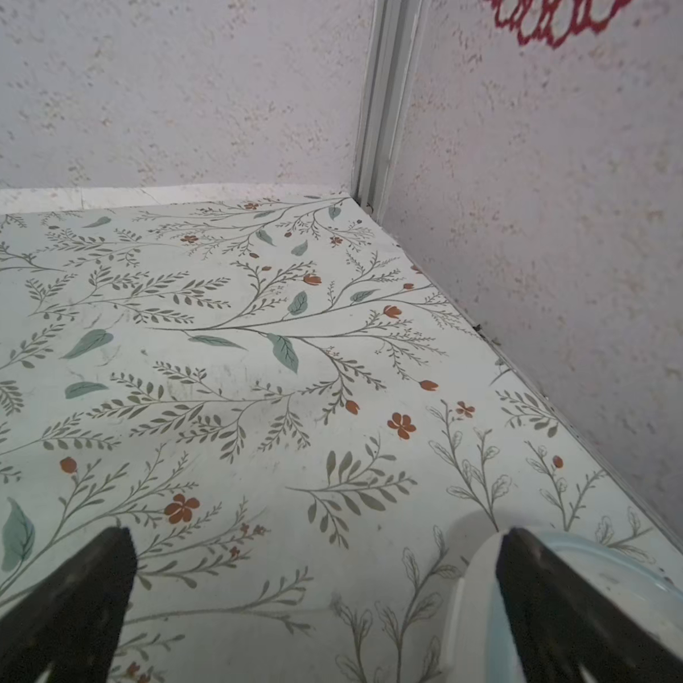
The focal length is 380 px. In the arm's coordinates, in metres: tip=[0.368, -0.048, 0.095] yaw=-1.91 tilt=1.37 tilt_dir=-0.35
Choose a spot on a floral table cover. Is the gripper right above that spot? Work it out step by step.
Floral table cover: pixel (209, 375)
Spot straight below the gripper: (307, 659)
Error right in the picture ≈ -0.068 m
Error up in the picture ≈ 0.136 m
Picture right, in the arm's axes = (cos(yaw), sin(yaw)) = (cos(-1.91), sin(-1.91)) = (-0.333, -0.943)
Picture up, in the arm's axes = (-sin(yaw), cos(yaw)) = (0.943, -0.333)
Move = error right × picture right + error up × picture up = -0.068 × (-0.333, -0.943) + 0.136 × (0.943, -0.333) = (0.151, 0.019) m
New position = tip + move = (0.368, -0.048) + (0.151, 0.019) = (0.519, -0.029) m
Distance to move = √(0.151² + 0.019²) = 0.152 m
Lined up (within 0.02 m)? 0.152 ≥ 0.02, so no
